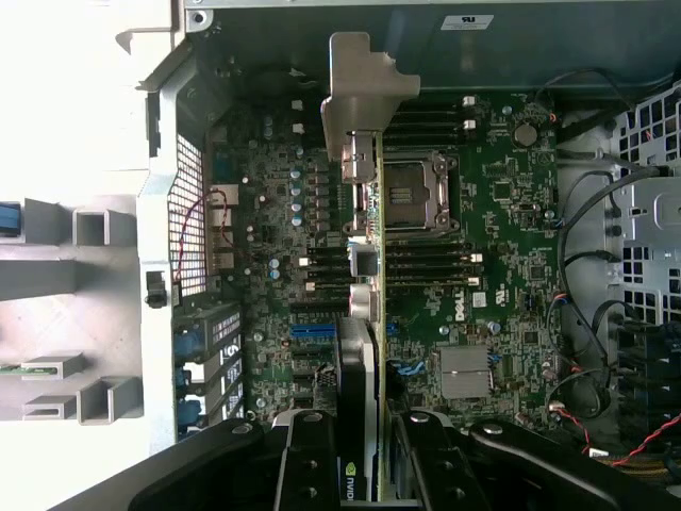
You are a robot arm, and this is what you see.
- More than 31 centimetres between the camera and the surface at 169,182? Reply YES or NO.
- NO.
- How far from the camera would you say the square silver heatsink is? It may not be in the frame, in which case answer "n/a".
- Around 36.8 centimetres.
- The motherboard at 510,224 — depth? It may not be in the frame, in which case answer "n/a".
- Around 37.3 centimetres.
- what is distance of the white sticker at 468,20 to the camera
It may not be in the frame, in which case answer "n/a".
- Around 26.0 centimetres.
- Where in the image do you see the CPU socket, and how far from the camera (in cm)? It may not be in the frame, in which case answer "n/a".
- 411,197, 36.9 centimetres
